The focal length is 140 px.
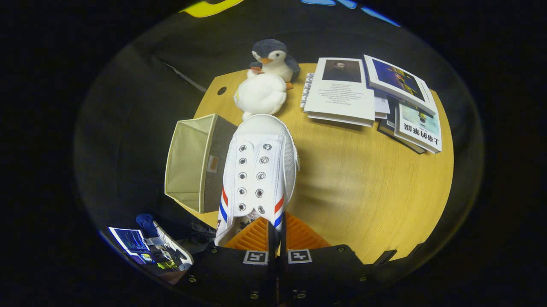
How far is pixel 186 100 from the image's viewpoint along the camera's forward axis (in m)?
0.835

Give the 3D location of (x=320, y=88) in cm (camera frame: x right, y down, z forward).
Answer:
(11.0, -20.9, 30.9)

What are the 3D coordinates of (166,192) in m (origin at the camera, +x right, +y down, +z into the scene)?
(-0.350, 0.121, 0.326)

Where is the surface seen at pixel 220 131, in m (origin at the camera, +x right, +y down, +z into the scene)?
(-0.140, -0.077, 0.317)

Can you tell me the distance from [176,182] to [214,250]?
1.379 feet

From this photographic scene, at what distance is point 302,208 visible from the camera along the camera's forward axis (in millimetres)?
355

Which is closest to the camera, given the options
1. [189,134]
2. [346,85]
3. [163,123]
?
[346,85]

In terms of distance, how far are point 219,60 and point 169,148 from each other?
0.786 meters

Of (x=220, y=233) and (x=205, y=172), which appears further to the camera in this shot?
(x=205, y=172)

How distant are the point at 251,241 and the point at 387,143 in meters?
0.410

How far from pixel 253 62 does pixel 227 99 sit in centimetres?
23.6

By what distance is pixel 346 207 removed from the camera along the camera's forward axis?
1.039 feet

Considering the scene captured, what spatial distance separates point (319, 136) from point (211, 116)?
0.956ft

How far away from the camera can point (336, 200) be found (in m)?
0.329

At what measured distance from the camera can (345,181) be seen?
0.331 metres

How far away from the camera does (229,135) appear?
1.145 feet

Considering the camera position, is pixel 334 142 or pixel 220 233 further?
pixel 334 142

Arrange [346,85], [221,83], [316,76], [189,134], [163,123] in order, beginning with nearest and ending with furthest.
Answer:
[346,85] → [316,76] → [189,134] → [221,83] → [163,123]

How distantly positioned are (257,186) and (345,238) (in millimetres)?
352

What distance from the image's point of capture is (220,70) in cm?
63.4

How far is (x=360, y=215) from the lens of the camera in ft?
0.977

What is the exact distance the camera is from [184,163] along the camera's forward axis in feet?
1.314
